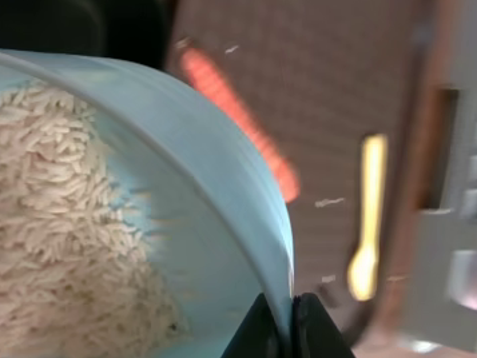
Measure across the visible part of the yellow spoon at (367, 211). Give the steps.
Real size ≈ 16.4 cm
Opposite edges: (360, 301), (374, 136)
Size in pixels = sqrt((374 - 360)^2 + (301 - 136)^2) = 166 px
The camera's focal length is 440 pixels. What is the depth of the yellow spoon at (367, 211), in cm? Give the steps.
Distance from the camera = focal length * real size / size in pixels = 440 * 16.4 / 166 = 43.5 cm
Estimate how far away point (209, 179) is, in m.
0.080
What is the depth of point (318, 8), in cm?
33.6
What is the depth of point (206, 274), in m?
0.126
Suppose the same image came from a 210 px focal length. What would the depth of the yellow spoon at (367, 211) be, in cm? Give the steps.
Distance from the camera = focal length * real size / size in pixels = 210 * 16.4 / 166 = 20.7 cm
